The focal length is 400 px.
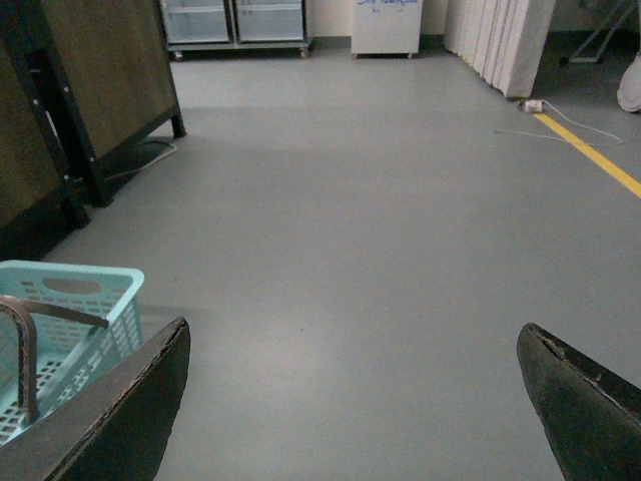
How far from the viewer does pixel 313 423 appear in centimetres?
65.8

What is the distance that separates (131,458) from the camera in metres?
0.074

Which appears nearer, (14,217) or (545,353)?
(545,353)

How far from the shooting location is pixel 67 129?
3.595ft

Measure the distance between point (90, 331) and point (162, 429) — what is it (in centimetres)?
59.7

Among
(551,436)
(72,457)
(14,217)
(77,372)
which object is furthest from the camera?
(14,217)

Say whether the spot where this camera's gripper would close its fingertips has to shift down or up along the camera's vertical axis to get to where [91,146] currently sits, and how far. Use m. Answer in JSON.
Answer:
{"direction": "up", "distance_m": 0.315}

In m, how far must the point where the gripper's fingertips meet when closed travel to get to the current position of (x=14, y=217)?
1.142

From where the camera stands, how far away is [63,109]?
106.8 cm

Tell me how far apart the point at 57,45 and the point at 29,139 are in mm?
264

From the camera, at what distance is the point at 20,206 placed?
3.193 ft

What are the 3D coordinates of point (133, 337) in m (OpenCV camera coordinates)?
(-0.323, 0.158, 0.684)

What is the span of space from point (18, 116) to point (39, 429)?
118.1 cm

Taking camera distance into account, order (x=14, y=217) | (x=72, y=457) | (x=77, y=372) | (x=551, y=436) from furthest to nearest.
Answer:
1. (x=14, y=217)
2. (x=77, y=372)
3. (x=551, y=436)
4. (x=72, y=457)

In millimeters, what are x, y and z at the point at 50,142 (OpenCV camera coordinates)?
(-719, -273, 1051)

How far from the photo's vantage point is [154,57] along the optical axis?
1536mm

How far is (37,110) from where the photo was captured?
1.010 metres

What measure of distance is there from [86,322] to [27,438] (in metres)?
0.586

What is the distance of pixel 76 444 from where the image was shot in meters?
0.061

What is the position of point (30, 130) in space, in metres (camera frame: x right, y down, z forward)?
(-0.730, -0.289, 0.994)

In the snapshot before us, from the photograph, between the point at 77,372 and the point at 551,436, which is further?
the point at 77,372

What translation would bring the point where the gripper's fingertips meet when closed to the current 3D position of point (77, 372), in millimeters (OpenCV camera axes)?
(-344, 153, 446)

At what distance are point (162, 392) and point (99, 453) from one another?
0.019 m

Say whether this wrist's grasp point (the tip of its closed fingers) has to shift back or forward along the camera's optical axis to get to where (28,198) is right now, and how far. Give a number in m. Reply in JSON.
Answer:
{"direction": "forward", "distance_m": 0.894}

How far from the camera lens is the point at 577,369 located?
0.261ft

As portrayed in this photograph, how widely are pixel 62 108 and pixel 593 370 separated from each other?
1302 mm

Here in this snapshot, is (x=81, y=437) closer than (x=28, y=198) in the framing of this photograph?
Yes
